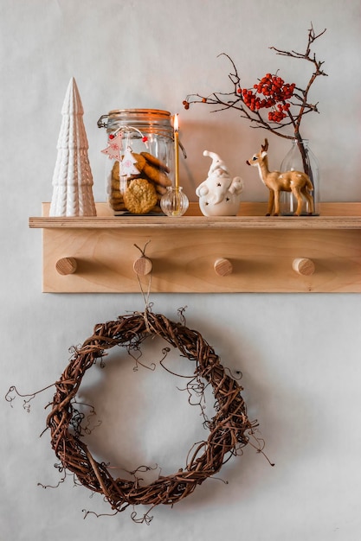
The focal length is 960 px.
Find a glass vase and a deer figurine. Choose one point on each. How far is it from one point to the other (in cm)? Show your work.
Glass vase: pixel (307, 167), depth ~ 144.1 cm
Deer figurine: pixel (282, 183), depth ~ 140.5 cm
Offset in the image plane ~ 5.0 cm
Depth offset = 144.1 - 140.5 = 3.6 cm
Straight-line distance = sqrt(offset in the image plane**2 + depth offset**2) = sqrt(5.0**2 + 3.6**2) = 6.2 cm
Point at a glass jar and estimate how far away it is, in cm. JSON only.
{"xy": [138, 159], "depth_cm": 138.4}
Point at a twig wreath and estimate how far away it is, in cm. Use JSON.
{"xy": [197, 457], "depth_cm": 153.0}
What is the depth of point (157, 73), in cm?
149.1
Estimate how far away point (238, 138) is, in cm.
150.0
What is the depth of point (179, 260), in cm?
148.1
